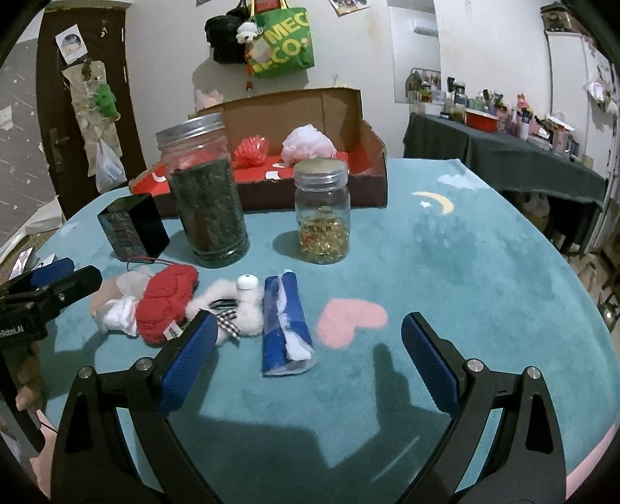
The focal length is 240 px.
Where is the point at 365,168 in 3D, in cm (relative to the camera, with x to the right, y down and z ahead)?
(8.1, -11.0, 31.4)

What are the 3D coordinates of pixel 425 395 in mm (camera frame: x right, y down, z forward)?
(61, 77, 96)

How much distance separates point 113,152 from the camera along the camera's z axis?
3.089 feet

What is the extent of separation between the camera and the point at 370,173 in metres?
0.229

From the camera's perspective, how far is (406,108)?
1.073m

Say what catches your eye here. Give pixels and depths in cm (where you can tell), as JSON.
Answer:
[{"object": "tall dark jar", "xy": [205, 194], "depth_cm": 16.2}, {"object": "blue roll", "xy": [287, 322], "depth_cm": 12.6}, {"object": "cluttered dark side table", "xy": [504, 151]}, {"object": "white plush", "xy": [241, 310], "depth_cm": 14.1}, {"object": "green bag", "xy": [283, 39]}, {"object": "small jar", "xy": [322, 217], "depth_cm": 16.9}]

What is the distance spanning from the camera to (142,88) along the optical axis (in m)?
1.055

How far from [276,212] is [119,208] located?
0.176 meters

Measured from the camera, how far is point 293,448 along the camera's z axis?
0.083m

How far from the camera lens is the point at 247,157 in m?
0.399

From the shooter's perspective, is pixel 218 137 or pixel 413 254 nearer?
pixel 218 137

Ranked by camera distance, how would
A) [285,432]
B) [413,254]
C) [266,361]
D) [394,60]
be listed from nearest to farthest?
[285,432]
[266,361]
[413,254]
[394,60]

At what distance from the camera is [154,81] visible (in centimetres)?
103.2

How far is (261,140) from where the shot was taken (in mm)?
405

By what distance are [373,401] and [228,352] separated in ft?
0.289

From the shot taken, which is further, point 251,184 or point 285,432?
point 251,184

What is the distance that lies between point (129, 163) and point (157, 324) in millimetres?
1682

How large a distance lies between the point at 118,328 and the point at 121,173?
1.363 metres
